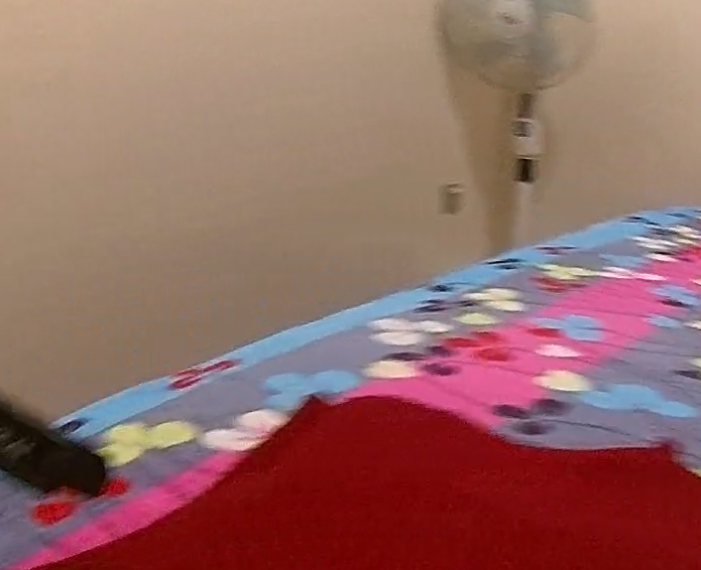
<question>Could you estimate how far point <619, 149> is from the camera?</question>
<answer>About 215.9 cm.</answer>
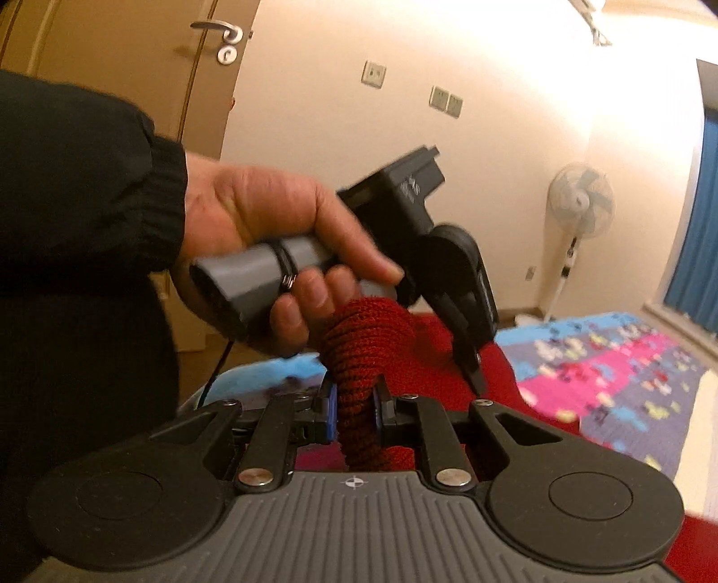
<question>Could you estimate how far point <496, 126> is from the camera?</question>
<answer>About 139.7 cm.</answer>
